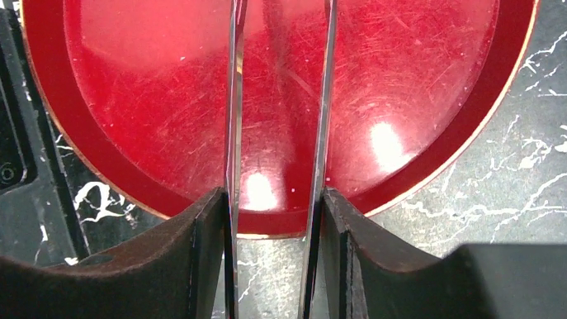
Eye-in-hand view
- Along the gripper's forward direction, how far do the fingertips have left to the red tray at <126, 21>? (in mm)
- Roughly 138 mm ahead of the tips.
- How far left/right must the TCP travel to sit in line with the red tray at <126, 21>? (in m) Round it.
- Approximately 0.10 m left.
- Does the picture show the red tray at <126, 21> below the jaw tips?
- No.
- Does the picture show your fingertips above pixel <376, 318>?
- Yes.
